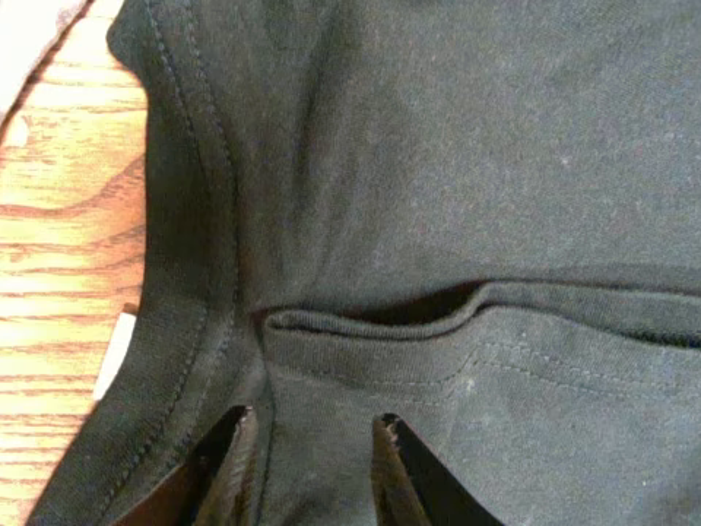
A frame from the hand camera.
1. The dark garment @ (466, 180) within 30mm of the fingers' ends?
[A] No
[B] Yes
A
